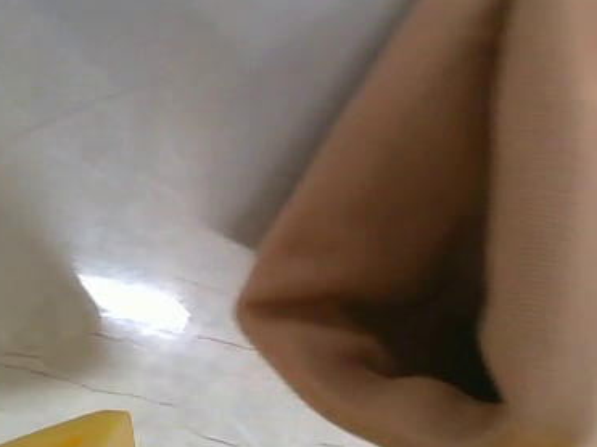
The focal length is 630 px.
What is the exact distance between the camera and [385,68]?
0.088 metres

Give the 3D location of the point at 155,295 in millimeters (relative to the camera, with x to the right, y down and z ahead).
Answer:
(-21, 11, 93)

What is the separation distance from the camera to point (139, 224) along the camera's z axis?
85mm

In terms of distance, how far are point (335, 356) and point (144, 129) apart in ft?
0.144

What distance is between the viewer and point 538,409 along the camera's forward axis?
7.8cm

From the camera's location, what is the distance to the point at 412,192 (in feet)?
0.318

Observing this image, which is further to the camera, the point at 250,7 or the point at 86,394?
the point at 86,394

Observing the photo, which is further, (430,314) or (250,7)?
(430,314)

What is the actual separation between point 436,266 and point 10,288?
0.064 meters

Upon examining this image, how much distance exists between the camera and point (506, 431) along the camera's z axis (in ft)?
0.257

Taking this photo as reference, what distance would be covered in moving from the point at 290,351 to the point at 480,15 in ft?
0.181

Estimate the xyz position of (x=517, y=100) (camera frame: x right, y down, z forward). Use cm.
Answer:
(3.0, -1.7, 8.8)

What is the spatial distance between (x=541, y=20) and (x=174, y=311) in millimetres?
67

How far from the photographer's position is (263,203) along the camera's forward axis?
0.093 metres

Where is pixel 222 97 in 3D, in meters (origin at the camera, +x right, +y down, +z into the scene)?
(-0.010, -0.016, 0.081)

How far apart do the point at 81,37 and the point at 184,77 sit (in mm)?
13

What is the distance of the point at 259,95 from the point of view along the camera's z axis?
0.272 feet

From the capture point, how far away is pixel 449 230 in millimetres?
101

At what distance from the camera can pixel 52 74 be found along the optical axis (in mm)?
70

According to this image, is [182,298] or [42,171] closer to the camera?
[42,171]

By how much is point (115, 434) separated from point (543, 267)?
0.193ft
